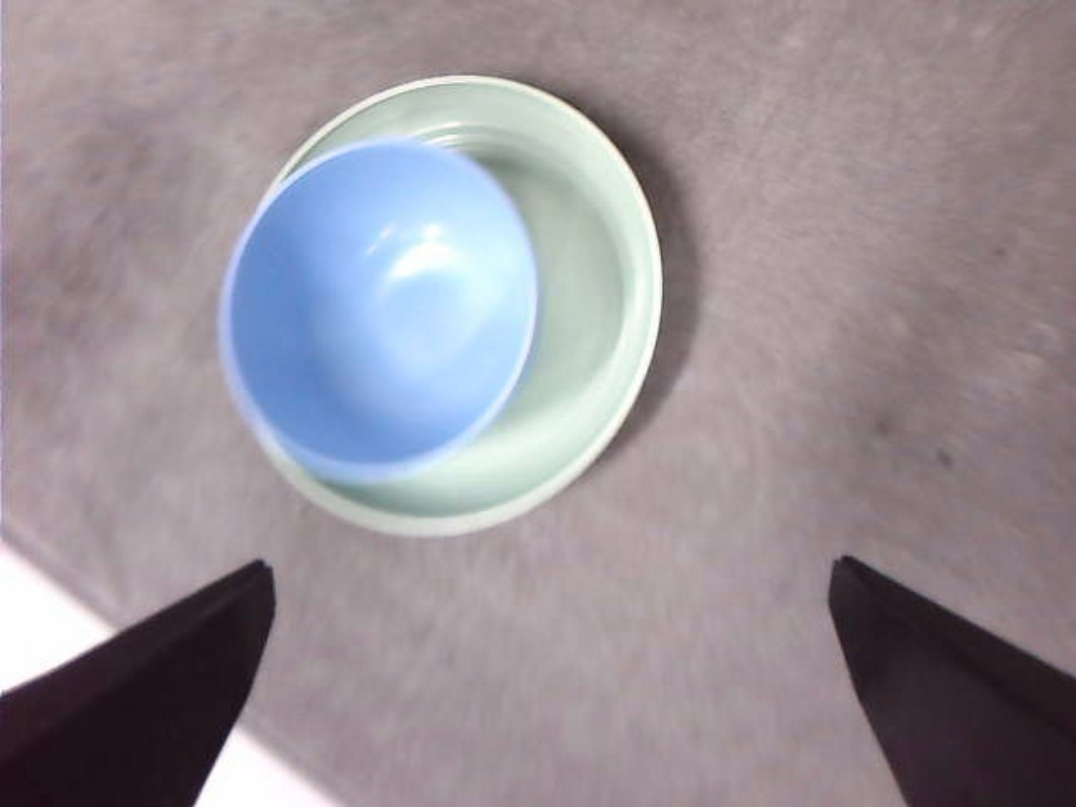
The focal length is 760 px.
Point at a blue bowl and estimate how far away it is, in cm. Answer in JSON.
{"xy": [379, 303], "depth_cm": 34.6}
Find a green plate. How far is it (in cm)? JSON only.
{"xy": [580, 200], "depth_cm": 32.4}
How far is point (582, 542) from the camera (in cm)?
31.8
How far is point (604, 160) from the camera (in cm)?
31.0
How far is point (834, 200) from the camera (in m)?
0.304
